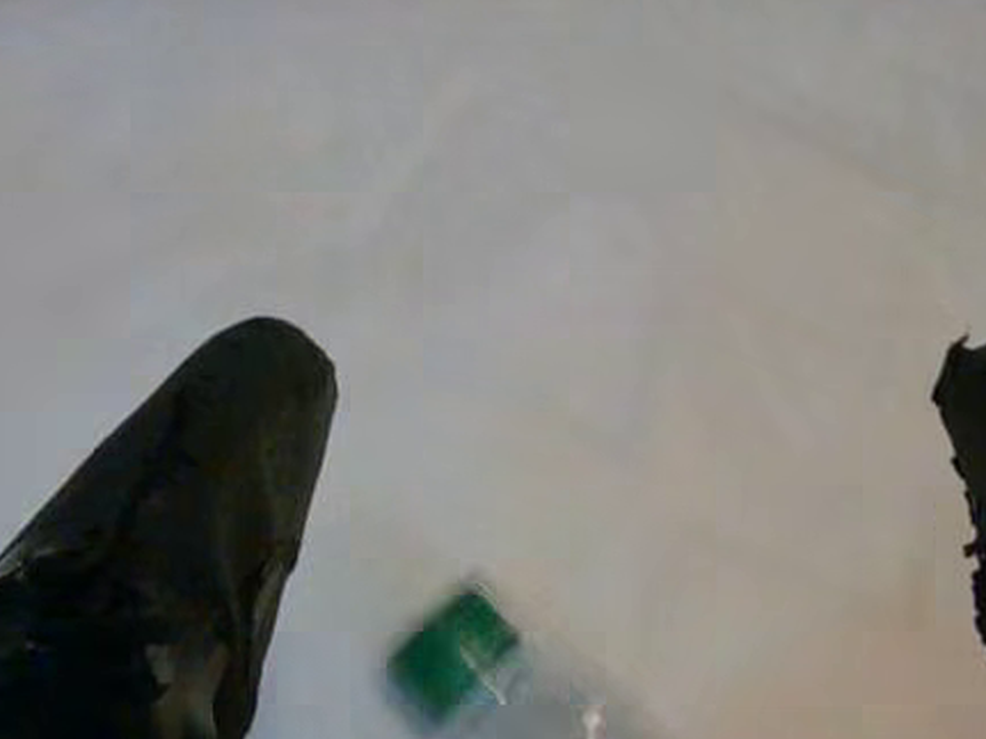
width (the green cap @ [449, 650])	3.0 cm
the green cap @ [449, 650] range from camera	23.6 cm
